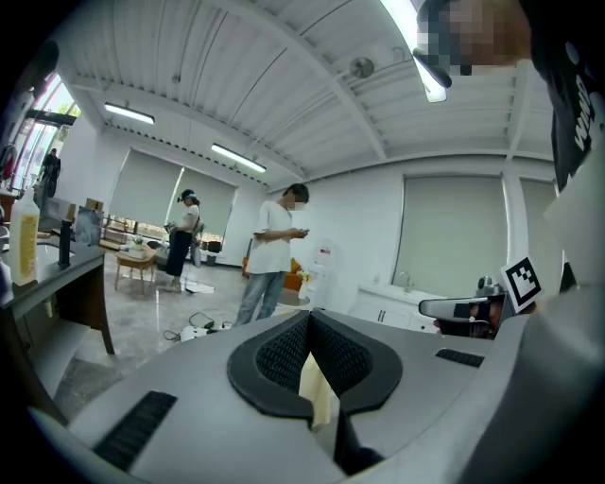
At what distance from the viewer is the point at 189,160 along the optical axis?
9.298 ft

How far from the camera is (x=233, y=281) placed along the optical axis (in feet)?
9.615

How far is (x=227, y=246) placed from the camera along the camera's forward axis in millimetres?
3894

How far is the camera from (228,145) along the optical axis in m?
2.504

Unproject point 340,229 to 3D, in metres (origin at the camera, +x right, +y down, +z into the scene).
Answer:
(0.618, -0.225, 2.467)

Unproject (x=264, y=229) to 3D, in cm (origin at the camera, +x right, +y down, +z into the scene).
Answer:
(-33.4, -10.3, 112.3)

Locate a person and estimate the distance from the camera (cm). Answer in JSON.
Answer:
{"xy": [275, 254], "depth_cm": 118.3}

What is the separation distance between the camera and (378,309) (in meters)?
1.333

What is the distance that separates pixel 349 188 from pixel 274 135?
1.641 meters

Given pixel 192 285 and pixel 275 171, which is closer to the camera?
pixel 192 285

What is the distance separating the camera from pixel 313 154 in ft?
8.239

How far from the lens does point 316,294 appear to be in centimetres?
218.3

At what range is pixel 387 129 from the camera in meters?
1.499

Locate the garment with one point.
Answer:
(317, 391)

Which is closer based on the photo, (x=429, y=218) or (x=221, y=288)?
(x=429, y=218)

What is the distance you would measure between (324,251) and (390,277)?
1.078 metres

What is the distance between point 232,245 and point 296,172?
108.51 inches

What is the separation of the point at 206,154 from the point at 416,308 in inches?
194.46

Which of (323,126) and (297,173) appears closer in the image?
(323,126)
